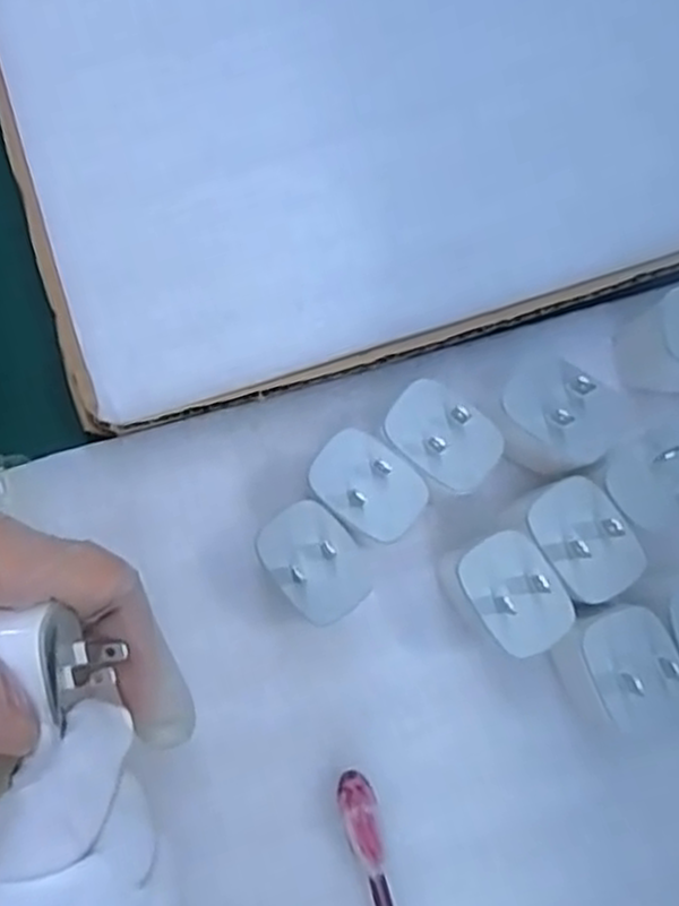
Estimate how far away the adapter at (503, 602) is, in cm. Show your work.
Endpoints: (476, 543), (551, 649)
Real size ≈ 4.6 cm
Apparent size = √((551 − 476)² + (649 − 543)²) = 130 px
Focal length ≈ 860 px
Distance = focal length × real size ÷ apparent size = 860 × 4.6 ÷ 130 = 30.4 cm
